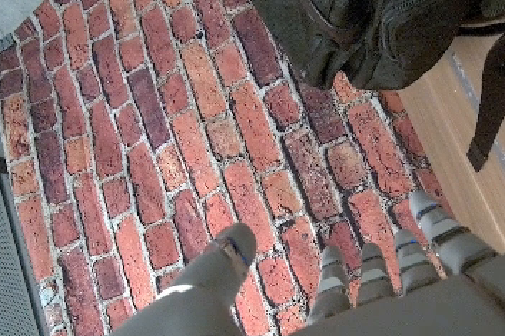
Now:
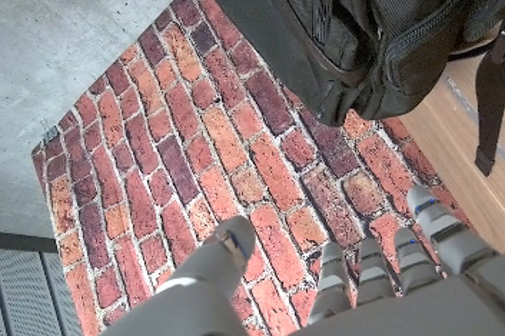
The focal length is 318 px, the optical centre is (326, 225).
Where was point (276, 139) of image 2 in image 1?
[261, 91]
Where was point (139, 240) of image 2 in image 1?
[101, 180]
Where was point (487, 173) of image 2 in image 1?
[478, 168]
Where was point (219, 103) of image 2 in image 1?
[201, 39]
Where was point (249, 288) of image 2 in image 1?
hidden
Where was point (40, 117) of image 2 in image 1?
out of view
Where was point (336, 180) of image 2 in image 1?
[320, 147]
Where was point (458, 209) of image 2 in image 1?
[442, 197]
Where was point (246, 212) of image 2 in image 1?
[220, 166]
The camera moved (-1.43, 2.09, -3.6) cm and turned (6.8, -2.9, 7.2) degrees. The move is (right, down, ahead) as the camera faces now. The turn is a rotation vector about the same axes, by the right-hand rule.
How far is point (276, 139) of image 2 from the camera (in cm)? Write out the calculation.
Same point in image 1: (261, 91)
Lens distortion: small, but non-square pixels can throw off triangulation
Estimated depth ≈ 73.2 cm
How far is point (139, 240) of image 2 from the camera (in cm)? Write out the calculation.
Same point in image 1: (101, 180)
Lens distortion: small
Corrected for the turn = (101, 180) rotated by (-6.8, 2.9, -7.2) degrees = (124, 245)
Disparity in x = 124 - 139 = -15 px
Pixels from centre = 124 - 326 = -202 px
Depth = (focal length * move right - pixels from centre * move ahead) / disparity = (318 * (-1.43) - (-202) * (-3.6)) / (-15) = (-454.74 - 727.2) / (-15) = -1181.94 / (-15) = 78.8 cm
